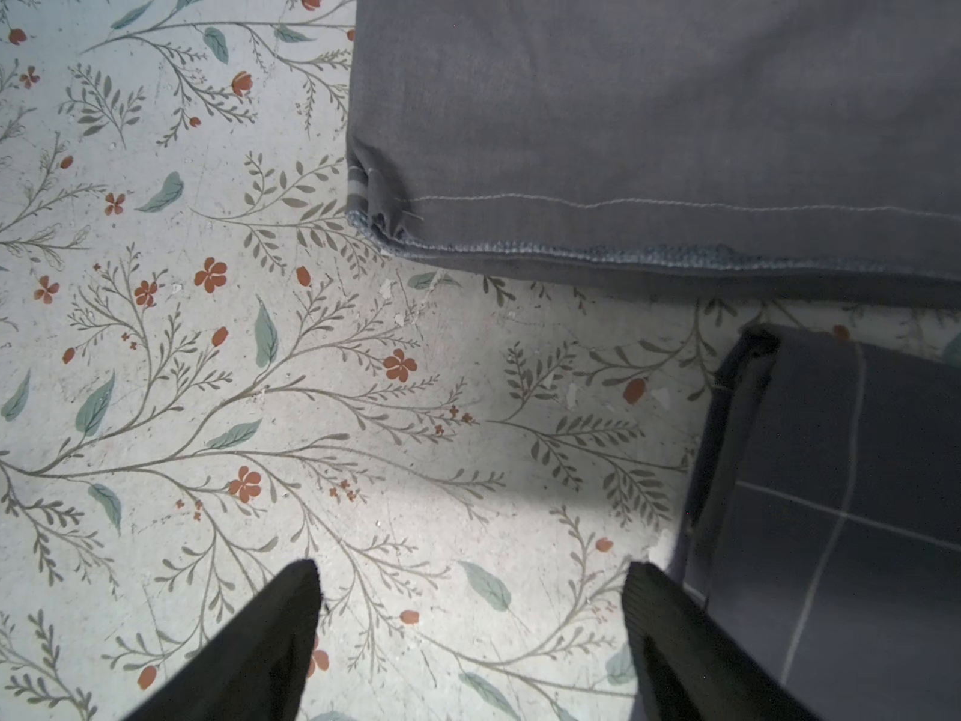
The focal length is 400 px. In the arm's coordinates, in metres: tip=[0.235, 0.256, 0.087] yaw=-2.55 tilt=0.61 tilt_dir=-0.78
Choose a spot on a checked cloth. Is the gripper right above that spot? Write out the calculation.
Checked cloth: at (884, 530)
Spot straight below the gripper: (505, 508)
Offset right in the picture ≈ 0.128 m
Offset up in the picture ≈ 0.002 m
Picture right, in the arm's axes = (cos(yaw), sin(yaw)) = (cos(-2.55), sin(-2.55)) = (-0.830, -0.558)
Picture up, in the arm's axes = (-sin(yaw), cos(yaw)) = (0.558, -0.830)
Move = offset right × picture right + offset up × picture up = 0.128 × (-0.830, -0.558) + 0.002 × (0.558, -0.830) = (-0.105, -0.073) m
Target = tip + move = (0.235, 0.256) + (-0.105, -0.073) = (0.130, 0.183) m
Length of the move = √((-0.105)² + (-0.073)²) = 0.128 m
Lined up (within 0.02 m)? 0.128 ≥ 0.02, so no
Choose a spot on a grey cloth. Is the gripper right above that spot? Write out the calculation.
Grey cloth: at (697, 125)
Spot straight below the gripper: (505, 508)
Offset right in the picture ≈ 0.077 m
Offset up in the picture ≈ 0.141 m
Picture right, in the arm's axes = (cos(yaw), sin(yaw)) = (cos(-2.55), sin(-2.55)) = (-0.830, -0.558)
Picture up, in the arm's axes = (-sin(yaw), cos(yaw)) = (0.558, -0.830)
Move = offset right × picture right + offset up × picture up = 0.077 × (-0.830, -0.558) + 0.141 × (0.558, -0.830) = (0.015, -0.160) m
Target = tip + move = (0.235, 0.256) + (0.015, -0.160) = (0.250, 0.096) m
Length of the move = √(0.015² + (-0.160)²) = 0.161 m
Lined up (within 0.02 m)? 0.161 ≥ 0.02, so no
